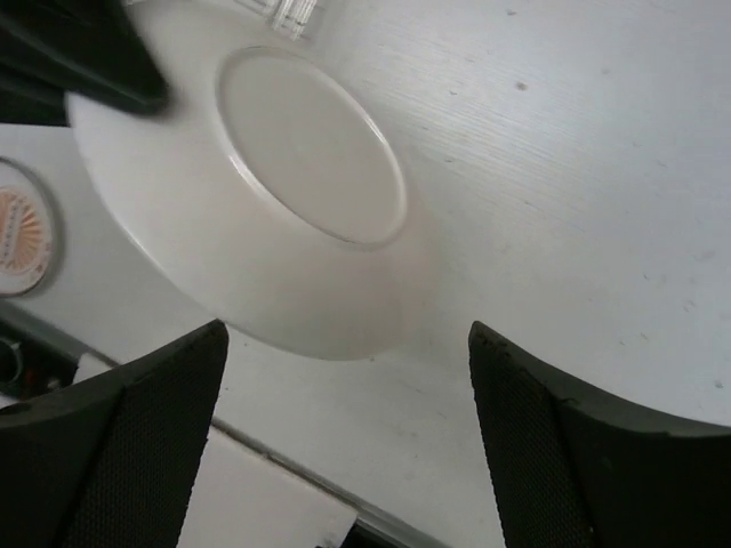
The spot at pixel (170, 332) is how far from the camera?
Looks like 56.0 cm.
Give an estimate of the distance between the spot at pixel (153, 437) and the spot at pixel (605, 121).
They're about 45.3 cm apart.
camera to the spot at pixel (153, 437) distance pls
Roughly 9.8 cm.
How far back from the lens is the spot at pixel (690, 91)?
39.4 cm, roughly.
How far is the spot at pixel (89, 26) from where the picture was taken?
13.6 cm or so.
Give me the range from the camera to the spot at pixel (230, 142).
Looks like 15.4 cm.
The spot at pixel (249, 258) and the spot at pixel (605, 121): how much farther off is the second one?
The gap is 26.5 cm.
